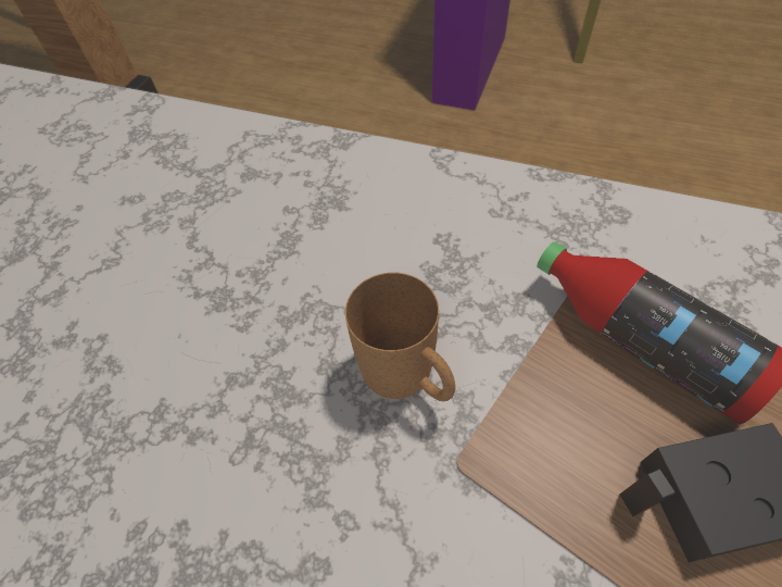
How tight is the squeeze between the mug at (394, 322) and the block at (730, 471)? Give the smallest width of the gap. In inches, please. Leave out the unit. 6
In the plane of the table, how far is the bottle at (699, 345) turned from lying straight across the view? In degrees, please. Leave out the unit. 44
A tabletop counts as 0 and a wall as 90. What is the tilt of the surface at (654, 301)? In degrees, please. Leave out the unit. 16
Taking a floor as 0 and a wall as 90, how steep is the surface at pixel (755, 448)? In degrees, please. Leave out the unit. 0
